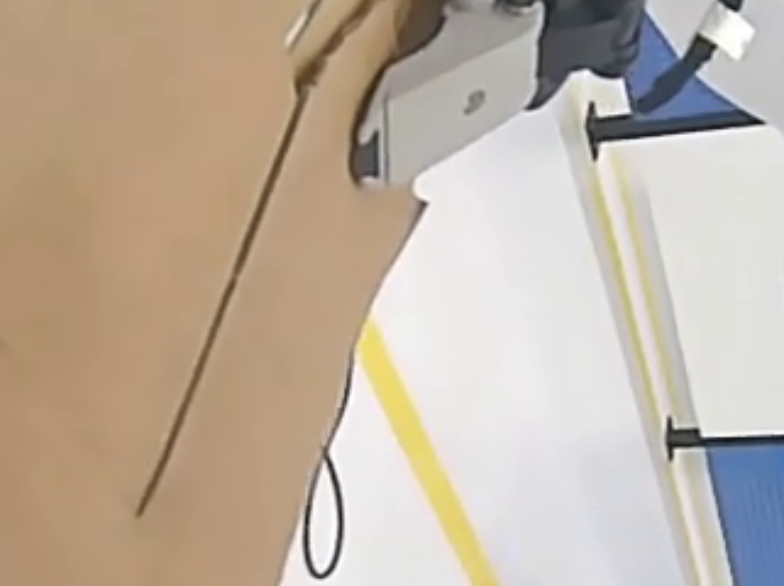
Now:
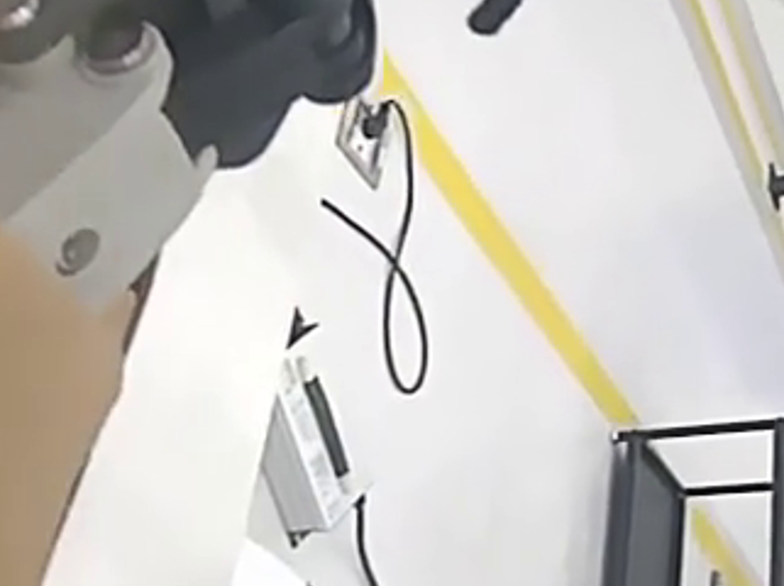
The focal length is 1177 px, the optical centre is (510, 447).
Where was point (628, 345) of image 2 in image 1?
[524, 566]
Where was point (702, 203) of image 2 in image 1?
[604, 443]
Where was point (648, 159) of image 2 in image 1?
[561, 394]
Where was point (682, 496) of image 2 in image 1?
out of view
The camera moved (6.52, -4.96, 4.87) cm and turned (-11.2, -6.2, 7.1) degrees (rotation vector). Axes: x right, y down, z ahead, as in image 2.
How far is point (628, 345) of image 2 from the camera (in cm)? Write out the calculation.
Match in image 1: (524, 566)
Lens distortion: small
Without the rotation = (524, 566) rotated by (11.2, 6.2, -7.1) degrees = (653, 325)
Parallax in x = 653 - 628 = 25 px
Pixels from centre = 653 - 510 = 143 px
Depth = (focal length × move right - pixels from centre × move ahead) / parallax = (1177 × 6.52 - 143 × 4.87) / 25 = (7674.04 - 696.41) / 25 = 6977.63 / 25 = 279.1 cm
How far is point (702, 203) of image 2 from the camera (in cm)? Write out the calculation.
Match in image 1: (604, 443)
Lens distortion: small
Without the rotation = (604, 443) rotated by (11.2, 6.2, -7.1) degrees = (721, 188)
Parallax in x = 721 - 702 = 19 px
Pixels from centre = 721 - 510 = 211 px
Depth = (focal length × move right - pixels from centre × move ahead) / parallax = (1177 × 6.52 - 211 × 4.87) / 19 = (7674.04 - 1027.57) / 19 = 6646.47 / 19 = 349.8 cm
